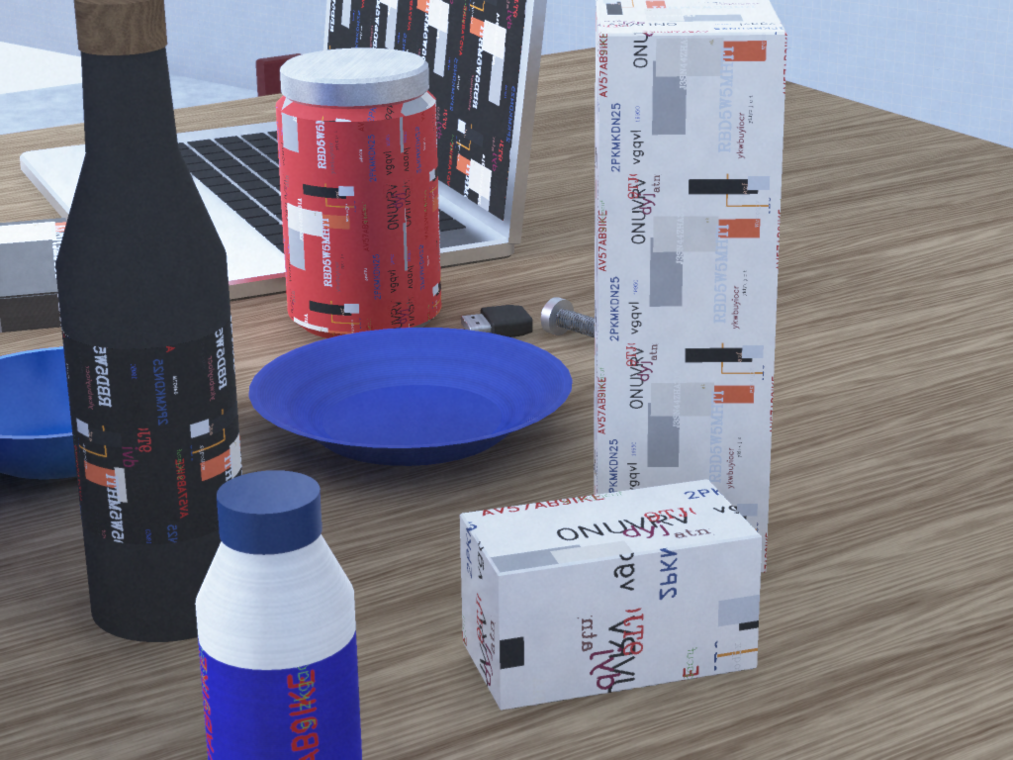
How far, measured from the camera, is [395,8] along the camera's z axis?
4.141ft

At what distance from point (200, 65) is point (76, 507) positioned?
4849 mm

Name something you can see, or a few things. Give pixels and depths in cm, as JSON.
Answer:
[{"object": "box", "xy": [688, 245], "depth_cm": 71.5}, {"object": "plate", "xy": [411, 393], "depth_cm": 93.2}]

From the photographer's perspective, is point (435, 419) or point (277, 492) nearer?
point (277, 492)

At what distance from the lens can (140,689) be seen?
690mm

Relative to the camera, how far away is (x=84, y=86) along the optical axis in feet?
2.187

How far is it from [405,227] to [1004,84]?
3.265 m

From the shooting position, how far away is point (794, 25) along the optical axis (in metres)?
4.295

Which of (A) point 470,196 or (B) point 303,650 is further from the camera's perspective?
(A) point 470,196

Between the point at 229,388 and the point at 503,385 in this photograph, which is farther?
the point at 503,385

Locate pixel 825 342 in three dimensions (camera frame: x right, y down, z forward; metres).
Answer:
(0.162, -0.019, 0.998)

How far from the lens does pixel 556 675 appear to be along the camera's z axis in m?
0.673

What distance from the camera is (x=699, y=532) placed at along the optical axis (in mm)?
679

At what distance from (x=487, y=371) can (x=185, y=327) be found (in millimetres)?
277

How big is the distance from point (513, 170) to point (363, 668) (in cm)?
47.3

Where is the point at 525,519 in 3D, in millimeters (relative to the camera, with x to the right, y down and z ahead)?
(7, 49, 691)

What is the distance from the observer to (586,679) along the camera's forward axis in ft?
2.223

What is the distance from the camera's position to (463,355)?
3.115 ft
